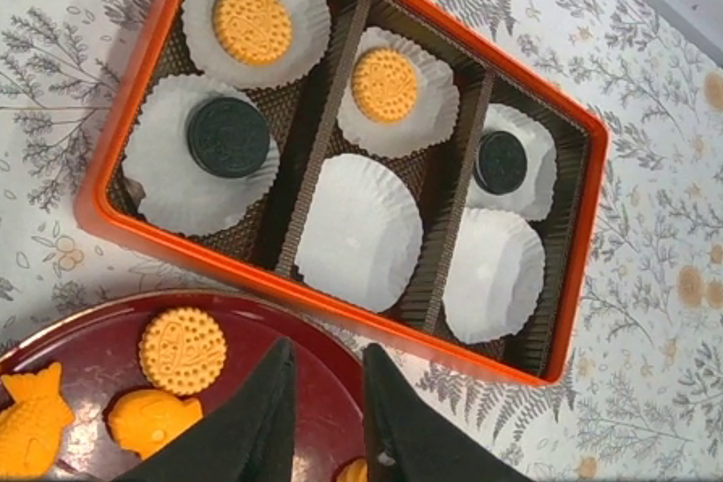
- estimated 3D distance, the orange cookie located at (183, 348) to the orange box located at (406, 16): 10 in
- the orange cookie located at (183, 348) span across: 2 in
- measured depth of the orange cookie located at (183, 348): 15 in
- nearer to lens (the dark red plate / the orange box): the dark red plate
